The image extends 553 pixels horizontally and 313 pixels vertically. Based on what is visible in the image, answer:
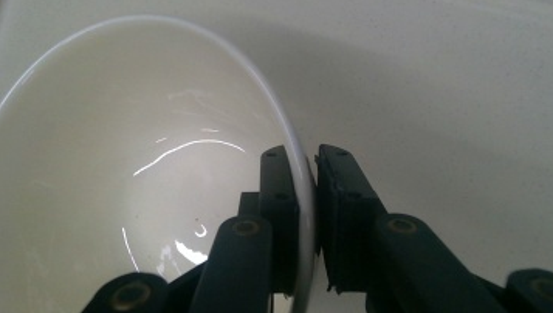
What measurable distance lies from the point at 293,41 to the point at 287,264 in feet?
0.347

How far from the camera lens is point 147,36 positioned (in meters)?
0.107

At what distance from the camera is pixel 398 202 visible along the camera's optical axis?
133 millimetres

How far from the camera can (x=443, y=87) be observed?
0.424 ft

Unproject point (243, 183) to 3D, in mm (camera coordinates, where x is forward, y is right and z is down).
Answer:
(140, -14, 11)

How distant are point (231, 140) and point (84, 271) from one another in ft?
0.294

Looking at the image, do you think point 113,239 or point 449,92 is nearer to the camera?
point 449,92

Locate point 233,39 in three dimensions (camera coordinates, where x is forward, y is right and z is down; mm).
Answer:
(158, -21, -55)

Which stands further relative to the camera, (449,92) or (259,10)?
(259,10)

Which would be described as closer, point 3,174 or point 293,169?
point 293,169

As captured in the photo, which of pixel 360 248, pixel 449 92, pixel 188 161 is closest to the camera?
pixel 360 248

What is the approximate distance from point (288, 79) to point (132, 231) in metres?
0.103

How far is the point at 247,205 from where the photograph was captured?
80 millimetres

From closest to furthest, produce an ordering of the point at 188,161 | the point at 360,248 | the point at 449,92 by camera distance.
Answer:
1. the point at 360,248
2. the point at 449,92
3. the point at 188,161

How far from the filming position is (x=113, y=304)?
52 mm

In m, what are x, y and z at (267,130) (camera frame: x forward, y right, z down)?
(0.129, -0.004, -0.010)

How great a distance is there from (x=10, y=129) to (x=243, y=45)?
4.03 inches

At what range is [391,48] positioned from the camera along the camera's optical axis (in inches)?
5.34

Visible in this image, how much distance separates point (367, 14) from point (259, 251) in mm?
116

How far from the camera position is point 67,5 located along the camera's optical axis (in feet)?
0.635

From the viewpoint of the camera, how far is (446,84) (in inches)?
5.07

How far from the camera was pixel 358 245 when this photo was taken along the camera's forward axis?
2.93 inches

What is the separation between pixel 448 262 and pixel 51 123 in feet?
0.482
